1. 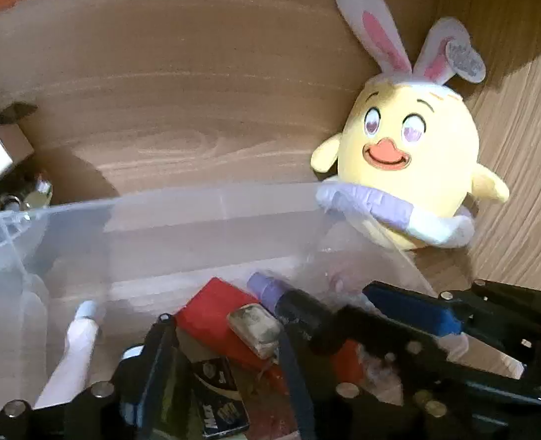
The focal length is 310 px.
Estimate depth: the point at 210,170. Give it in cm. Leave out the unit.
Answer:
31.7
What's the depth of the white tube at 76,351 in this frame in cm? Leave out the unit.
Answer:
12.0
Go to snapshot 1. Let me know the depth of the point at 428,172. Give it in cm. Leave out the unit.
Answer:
24.1
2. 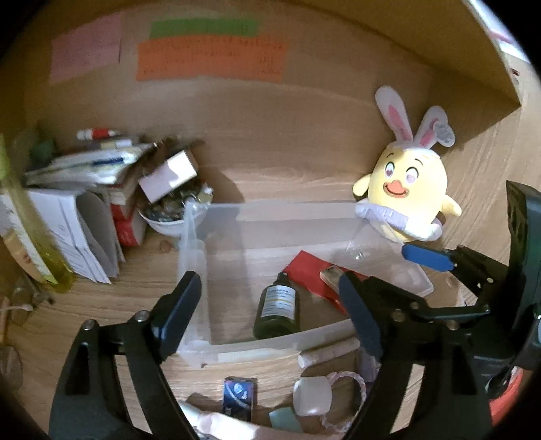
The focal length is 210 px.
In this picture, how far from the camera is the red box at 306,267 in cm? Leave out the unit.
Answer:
26.4
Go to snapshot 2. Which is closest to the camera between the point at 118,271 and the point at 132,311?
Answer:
point at 132,311
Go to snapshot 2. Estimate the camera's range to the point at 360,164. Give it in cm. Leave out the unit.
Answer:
37.3
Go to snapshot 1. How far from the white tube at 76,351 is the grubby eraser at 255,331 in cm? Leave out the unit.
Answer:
10.6
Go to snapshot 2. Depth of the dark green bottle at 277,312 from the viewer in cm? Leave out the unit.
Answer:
16.8
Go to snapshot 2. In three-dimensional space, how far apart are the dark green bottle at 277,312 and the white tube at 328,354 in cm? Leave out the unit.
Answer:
8.0
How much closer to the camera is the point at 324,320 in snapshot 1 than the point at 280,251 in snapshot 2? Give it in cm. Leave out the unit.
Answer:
13.1
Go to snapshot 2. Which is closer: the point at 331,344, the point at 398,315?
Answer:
point at 398,315
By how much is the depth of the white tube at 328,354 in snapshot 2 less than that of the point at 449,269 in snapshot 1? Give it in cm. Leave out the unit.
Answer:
14.3
